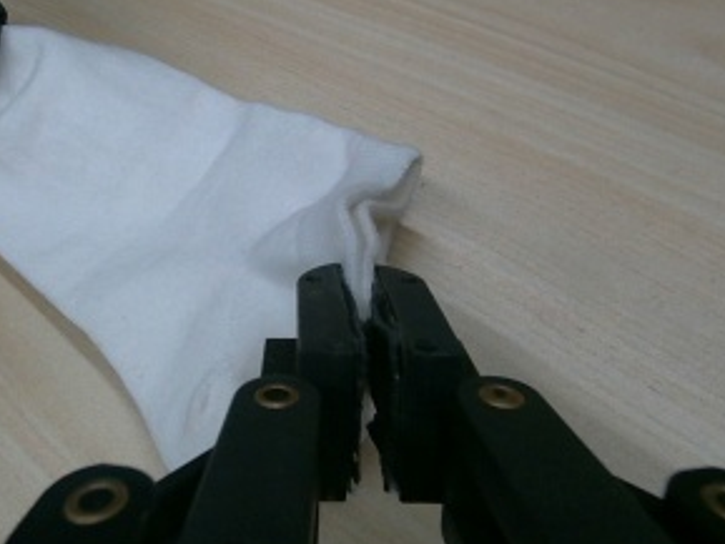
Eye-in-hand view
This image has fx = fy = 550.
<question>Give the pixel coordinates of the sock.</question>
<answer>139,239</answer>
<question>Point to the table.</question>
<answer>630,164</answer>
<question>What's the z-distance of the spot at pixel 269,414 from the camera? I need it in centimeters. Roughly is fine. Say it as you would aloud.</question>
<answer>Seven centimetres.</answer>
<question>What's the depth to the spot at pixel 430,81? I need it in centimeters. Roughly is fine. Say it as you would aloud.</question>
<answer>Seventeen centimetres.</answer>
